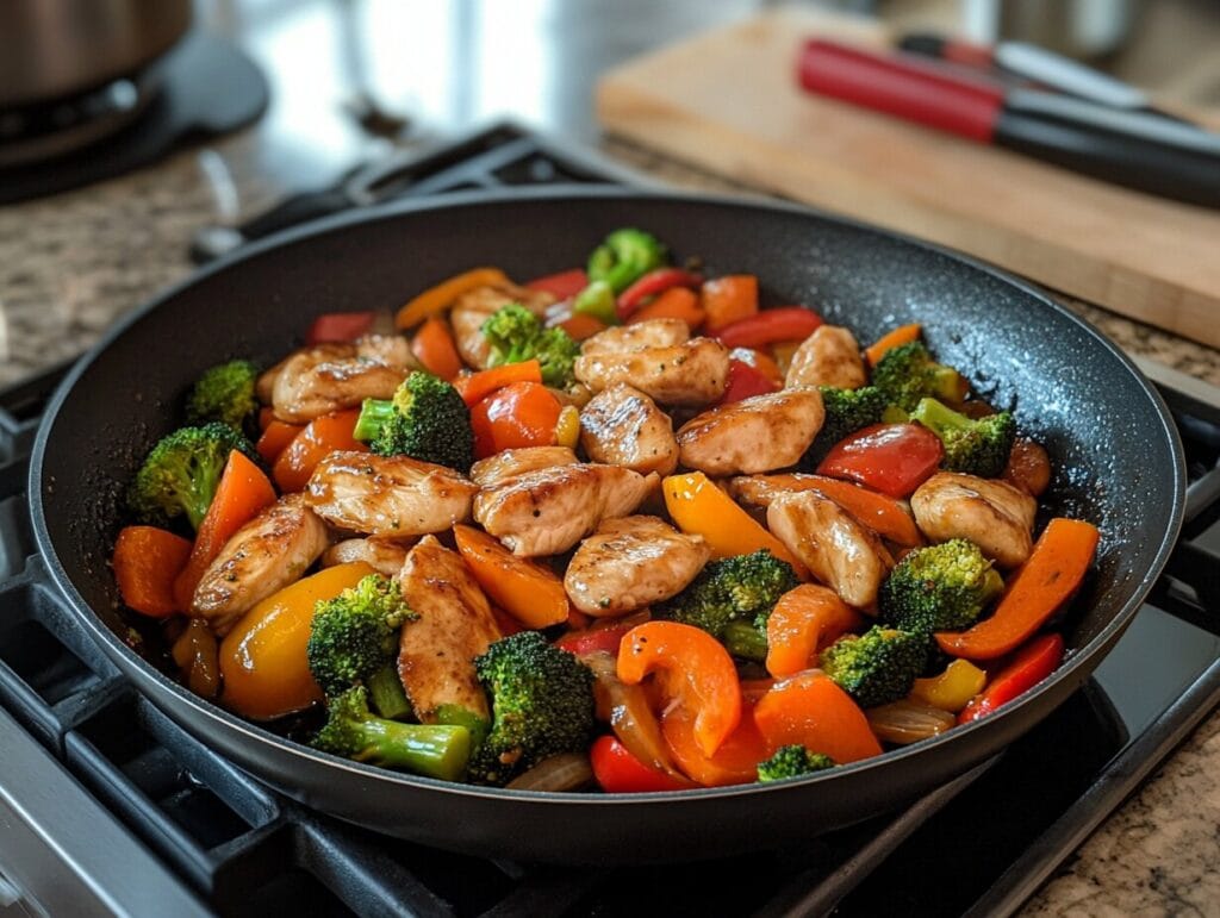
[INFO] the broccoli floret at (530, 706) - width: 3.4 centimeters
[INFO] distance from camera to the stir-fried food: 55.1 centimeters
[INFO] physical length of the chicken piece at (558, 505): 4.5 centimeters
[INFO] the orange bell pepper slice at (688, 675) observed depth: 51.7 centimeters
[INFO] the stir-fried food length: 24.7 centimeters
